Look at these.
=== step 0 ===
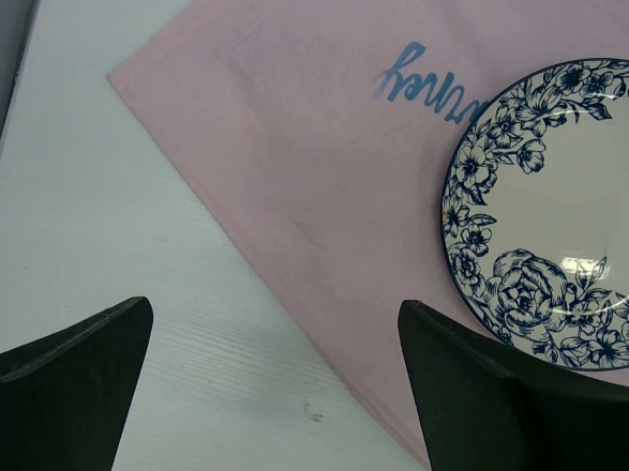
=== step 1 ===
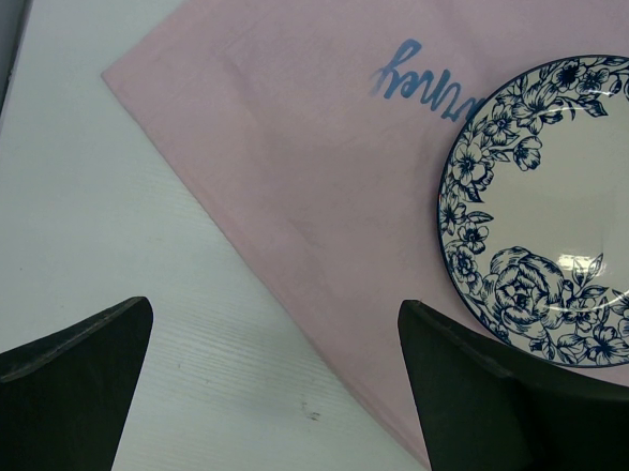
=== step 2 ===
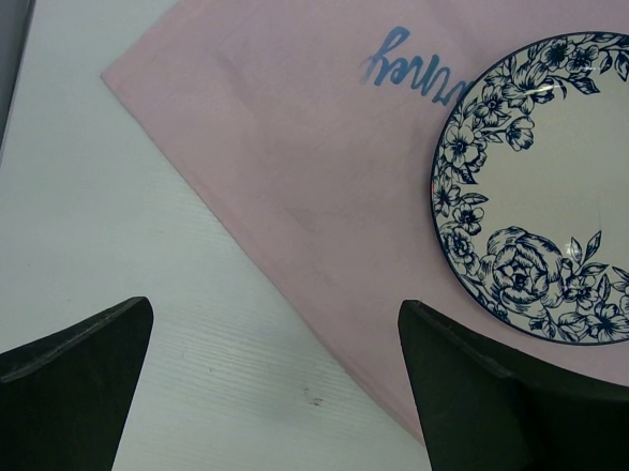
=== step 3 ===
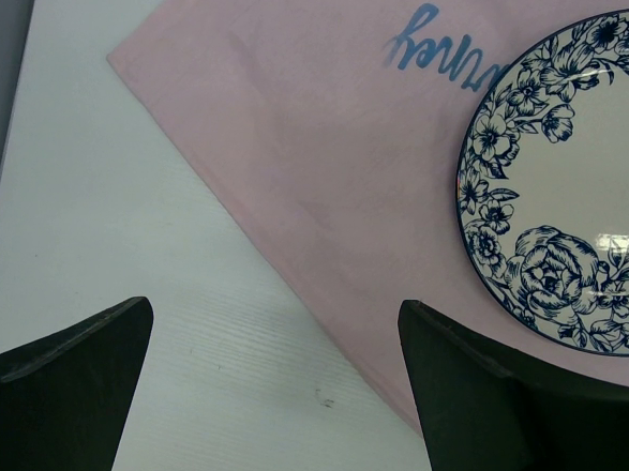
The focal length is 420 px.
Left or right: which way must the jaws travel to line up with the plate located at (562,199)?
right

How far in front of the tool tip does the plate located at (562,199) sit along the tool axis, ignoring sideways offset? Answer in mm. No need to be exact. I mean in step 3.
127

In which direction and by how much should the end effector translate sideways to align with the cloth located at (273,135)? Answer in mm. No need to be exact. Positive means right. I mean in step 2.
-8

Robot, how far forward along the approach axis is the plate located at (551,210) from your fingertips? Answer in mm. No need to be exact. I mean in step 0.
139

